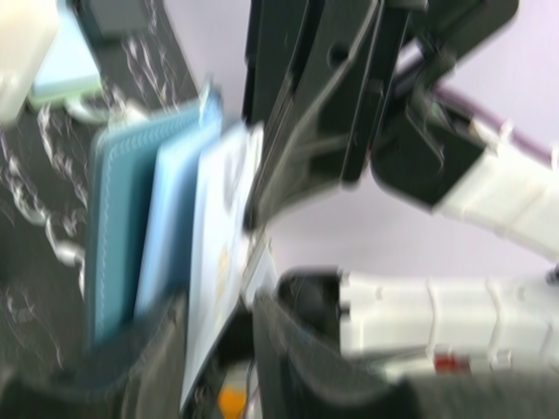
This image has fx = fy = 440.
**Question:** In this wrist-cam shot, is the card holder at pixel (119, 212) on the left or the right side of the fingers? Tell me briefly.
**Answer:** Left, as far as I can tell.

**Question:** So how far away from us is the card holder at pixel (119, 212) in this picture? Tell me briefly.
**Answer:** Estimated at 4.5 in.

